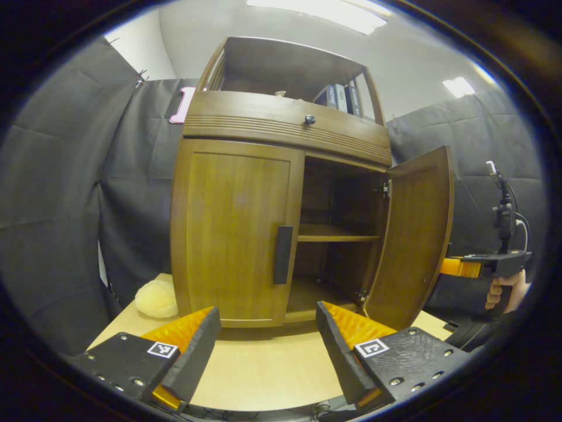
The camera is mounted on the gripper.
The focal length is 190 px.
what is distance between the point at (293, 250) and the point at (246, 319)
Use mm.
255mm or so.

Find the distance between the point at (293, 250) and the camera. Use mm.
Looks like 396mm.

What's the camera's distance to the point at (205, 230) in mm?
Approximately 353mm.

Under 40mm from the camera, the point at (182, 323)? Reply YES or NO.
NO

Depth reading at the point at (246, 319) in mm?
Maybe 412mm.

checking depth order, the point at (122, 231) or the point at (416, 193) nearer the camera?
I'd say the point at (416, 193).

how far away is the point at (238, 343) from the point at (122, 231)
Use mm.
The distance is about 762mm.

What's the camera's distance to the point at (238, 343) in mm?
Close to 439mm.

